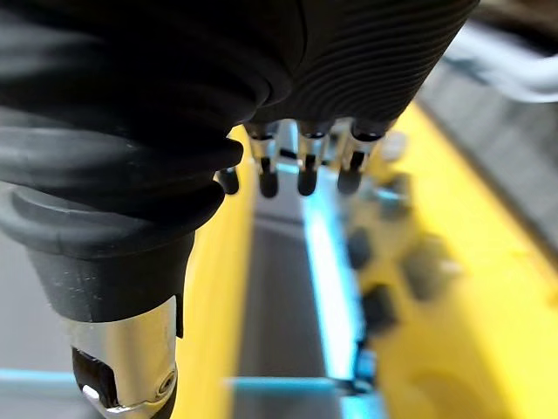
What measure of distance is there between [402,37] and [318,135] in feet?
0.21

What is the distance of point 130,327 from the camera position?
7.7 cm

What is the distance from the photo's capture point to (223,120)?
0.06m

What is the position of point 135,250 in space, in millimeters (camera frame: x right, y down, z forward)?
(-32, 7, 62)

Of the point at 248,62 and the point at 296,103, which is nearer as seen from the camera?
the point at 248,62

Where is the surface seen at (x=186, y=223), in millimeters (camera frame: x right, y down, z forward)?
(-22, 1, 66)

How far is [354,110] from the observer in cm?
8.8

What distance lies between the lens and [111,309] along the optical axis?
0.07 meters

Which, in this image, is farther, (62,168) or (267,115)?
(267,115)

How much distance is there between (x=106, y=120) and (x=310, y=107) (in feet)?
0.20

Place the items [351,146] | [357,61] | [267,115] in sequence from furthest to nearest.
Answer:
[351,146] → [267,115] → [357,61]

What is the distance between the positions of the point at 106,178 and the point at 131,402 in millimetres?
86

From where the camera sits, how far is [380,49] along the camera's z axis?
0.06 meters

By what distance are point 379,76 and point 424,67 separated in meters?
0.01

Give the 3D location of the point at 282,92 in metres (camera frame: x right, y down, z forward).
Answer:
(0.002, -0.033, 0.068)

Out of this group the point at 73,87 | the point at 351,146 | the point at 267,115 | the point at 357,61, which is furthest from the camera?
the point at 351,146

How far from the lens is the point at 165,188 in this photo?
6.1cm

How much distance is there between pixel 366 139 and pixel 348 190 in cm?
4.8

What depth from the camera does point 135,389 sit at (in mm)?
91

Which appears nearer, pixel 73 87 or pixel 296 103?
pixel 73 87

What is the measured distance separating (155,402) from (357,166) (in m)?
0.14

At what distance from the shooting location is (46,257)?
61mm

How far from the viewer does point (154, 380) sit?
0.09 m
